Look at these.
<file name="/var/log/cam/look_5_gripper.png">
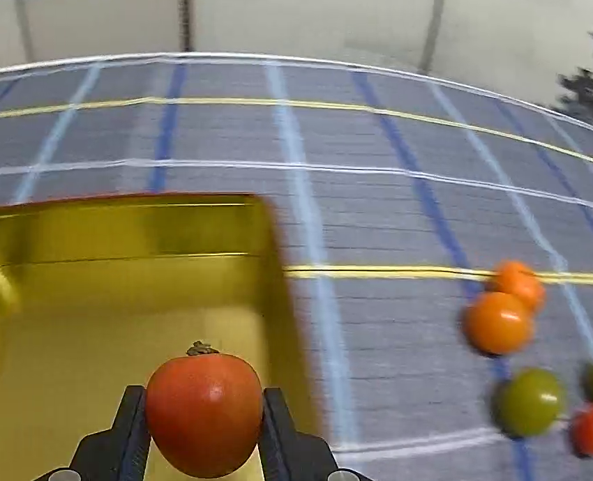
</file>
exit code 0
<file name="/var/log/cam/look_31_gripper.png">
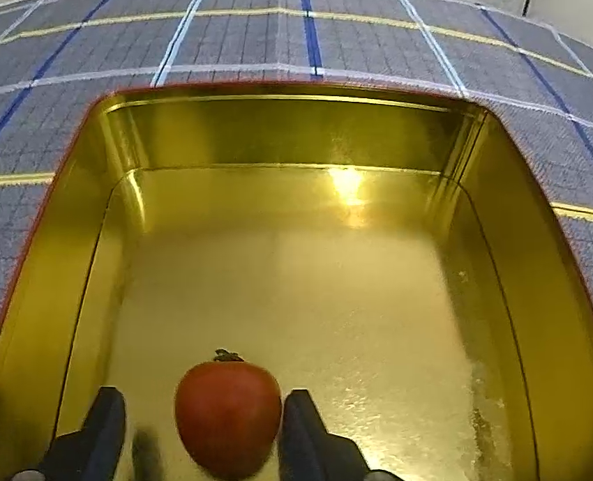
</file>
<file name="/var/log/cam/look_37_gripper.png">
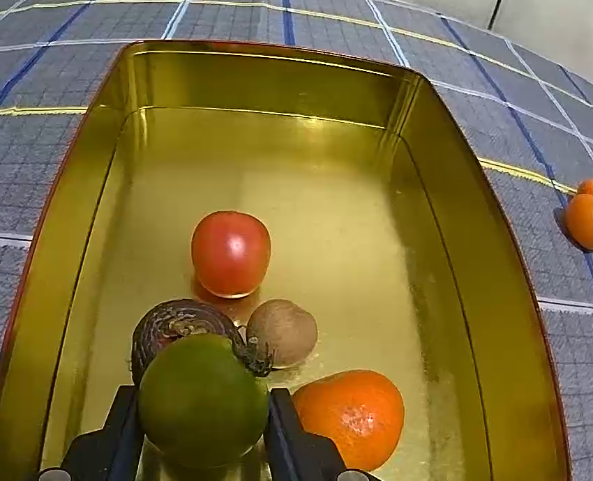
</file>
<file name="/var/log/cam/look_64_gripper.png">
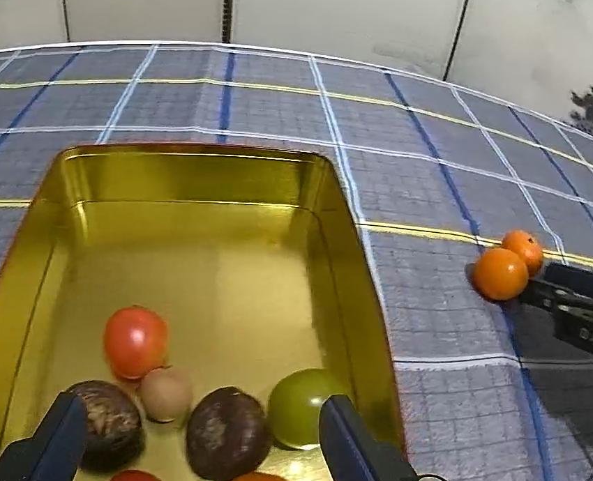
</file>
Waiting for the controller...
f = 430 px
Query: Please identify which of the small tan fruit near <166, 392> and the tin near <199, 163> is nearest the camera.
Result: the small tan fruit
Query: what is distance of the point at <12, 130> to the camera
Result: Looks like 13.1 inches.
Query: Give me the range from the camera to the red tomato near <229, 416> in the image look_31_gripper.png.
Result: That's 4.2 inches.
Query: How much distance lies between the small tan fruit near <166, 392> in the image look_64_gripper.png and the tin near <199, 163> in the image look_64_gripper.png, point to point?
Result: Around 6.0 inches.
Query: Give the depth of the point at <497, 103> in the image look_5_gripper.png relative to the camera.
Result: It's roughly 20.7 inches from the lens.
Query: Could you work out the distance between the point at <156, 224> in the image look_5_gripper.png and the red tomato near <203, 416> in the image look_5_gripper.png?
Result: The distance is about 5.8 inches.
